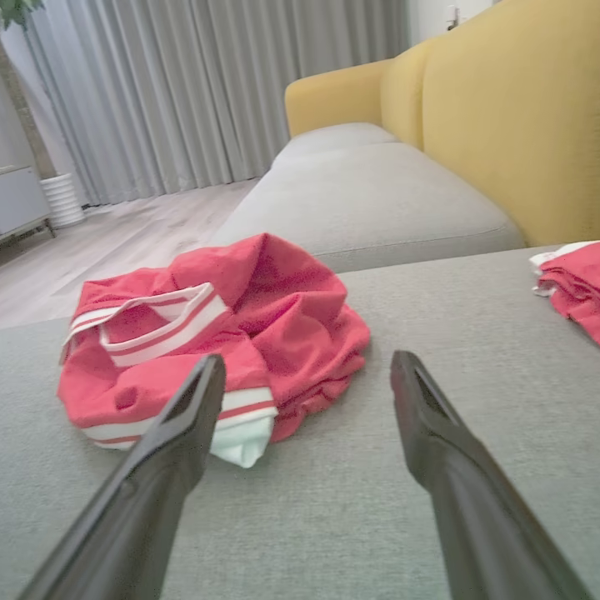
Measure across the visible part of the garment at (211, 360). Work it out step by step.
Real size: about 19.7 cm
Edges: (64, 404), (359, 317)
Size in the image = sqrt((359 - 64)^2 + (404 - 317)^2) = 308 px
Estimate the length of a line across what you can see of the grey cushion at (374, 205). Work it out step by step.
Real size: about 49.3 cm
Edges: (223, 226), (477, 191)
Size in the image = sqrt((477 - 223)^2 + (226 - 191)^2) = 256 px
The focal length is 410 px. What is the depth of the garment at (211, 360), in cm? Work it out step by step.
Distance = focal length * real size / size in the image = 410 * 19.7 / 308 = 26.2 cm
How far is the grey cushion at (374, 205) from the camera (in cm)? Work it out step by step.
Distance = focal length * real size / size in the image = 410 * 49.3 / 256 = 79.0 cm
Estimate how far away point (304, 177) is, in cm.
105.9
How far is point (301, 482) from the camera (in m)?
0.208
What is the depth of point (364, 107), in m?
2.568
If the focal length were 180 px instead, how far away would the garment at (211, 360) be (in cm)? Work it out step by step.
Distance = focal length * real size / size in the image = 180 * 19.7 / 308 = 11.5 cm
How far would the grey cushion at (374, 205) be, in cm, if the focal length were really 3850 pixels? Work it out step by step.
Distance = focal length * real size / size in the image = 3850 * 49.3 / 256 = 741.4 cm
